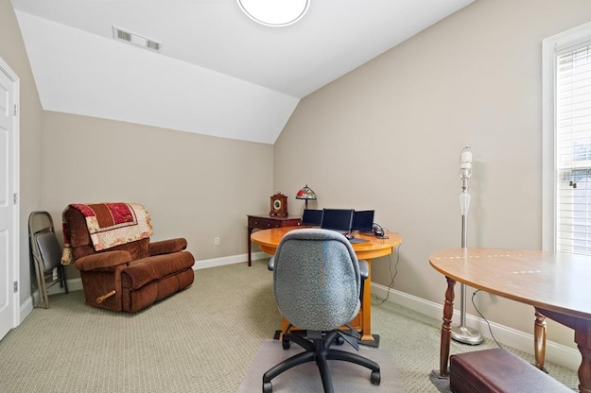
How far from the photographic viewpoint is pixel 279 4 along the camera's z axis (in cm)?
186

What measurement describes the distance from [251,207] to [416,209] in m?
2.75

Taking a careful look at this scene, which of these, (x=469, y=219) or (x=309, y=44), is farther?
(x=309, y=44)

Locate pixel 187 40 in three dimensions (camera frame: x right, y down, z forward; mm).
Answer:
(-1053, -1530, 2462)

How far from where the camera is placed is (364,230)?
8.13ft

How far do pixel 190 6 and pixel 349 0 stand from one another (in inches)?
49.5

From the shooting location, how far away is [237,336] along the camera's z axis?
76.9 inches

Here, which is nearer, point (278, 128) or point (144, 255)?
point (144, 255)

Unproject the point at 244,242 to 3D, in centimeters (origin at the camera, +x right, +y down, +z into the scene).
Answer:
(-86, 78, 423)

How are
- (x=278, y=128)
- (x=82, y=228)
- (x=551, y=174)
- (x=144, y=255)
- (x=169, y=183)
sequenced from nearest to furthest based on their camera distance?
1. (x=551, y=174)
2. (x=82, y=228)
3. (x=144, y=255)
4. (x=169, y=183)
5. (x=278, y=128)

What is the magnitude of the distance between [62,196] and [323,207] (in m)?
3.11

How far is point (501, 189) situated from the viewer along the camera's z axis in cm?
184

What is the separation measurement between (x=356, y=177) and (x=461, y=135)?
115 cm

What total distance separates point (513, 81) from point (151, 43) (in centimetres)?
318

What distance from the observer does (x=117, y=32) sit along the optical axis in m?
2.35

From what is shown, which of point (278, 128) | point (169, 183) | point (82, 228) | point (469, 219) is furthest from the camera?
point (278, 128)

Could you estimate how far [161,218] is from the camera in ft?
11.5

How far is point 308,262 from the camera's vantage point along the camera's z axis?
1.26m

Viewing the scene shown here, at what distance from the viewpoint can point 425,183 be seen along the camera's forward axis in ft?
7.56

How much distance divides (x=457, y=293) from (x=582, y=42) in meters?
1.88

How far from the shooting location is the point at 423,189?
2.32m

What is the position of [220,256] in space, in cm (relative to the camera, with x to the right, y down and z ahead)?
(-118, 95, 397)

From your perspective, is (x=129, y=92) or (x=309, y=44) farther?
(x=129, y=92)
